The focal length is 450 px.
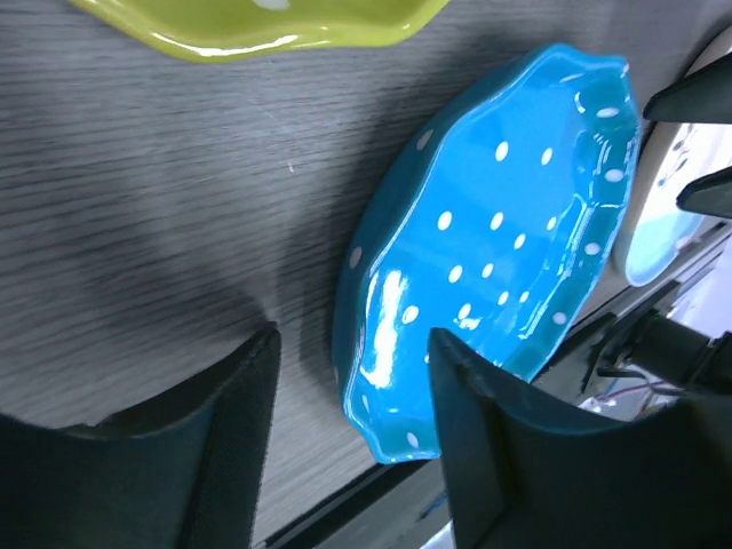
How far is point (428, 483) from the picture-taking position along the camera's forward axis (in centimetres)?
30.5

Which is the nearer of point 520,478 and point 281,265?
point 520,478

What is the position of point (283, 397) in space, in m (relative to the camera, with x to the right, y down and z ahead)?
(-0.032, 0.046, 0.172)

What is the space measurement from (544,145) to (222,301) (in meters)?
0.152

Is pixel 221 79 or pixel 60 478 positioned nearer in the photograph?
pixel 60 478

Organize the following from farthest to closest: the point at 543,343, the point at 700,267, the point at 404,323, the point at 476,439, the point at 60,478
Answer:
the point at 700,267 > the point at 543,343 > the point at 404,323 > the point at 476,439 > the point at 60,478

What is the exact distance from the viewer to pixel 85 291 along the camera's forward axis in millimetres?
108

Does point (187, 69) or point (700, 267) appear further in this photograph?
point (700, 267)

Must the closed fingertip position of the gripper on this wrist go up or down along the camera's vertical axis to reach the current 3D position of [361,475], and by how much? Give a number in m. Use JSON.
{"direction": "down", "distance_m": 0.090}

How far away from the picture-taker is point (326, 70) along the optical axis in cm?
12.3

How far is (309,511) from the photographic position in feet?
0.735

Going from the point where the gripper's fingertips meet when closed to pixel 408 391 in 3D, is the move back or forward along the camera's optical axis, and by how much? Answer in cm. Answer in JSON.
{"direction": "forward", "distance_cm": 6.5}

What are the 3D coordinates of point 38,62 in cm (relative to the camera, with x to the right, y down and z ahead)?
(-6.2, -4.1, 8.4)

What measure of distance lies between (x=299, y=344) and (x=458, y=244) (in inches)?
3.06

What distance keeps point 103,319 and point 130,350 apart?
0.013 m

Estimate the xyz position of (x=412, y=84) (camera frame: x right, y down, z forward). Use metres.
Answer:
(0.015, -0.063, 0.145)

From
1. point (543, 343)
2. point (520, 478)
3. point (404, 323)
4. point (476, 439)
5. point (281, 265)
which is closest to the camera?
point (520, 478)

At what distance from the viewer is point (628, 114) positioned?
0.202 meters

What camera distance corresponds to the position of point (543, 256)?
248 mm

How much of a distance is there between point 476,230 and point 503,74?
0.066 metres

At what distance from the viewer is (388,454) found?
195mm

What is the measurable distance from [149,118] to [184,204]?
22mm

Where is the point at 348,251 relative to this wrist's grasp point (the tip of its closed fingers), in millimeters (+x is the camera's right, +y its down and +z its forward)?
(-3, -27, 4)

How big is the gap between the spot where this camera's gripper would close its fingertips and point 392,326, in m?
0.038

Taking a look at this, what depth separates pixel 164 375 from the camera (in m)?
0.133

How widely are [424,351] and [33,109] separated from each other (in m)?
0.167

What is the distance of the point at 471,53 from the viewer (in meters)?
0.156
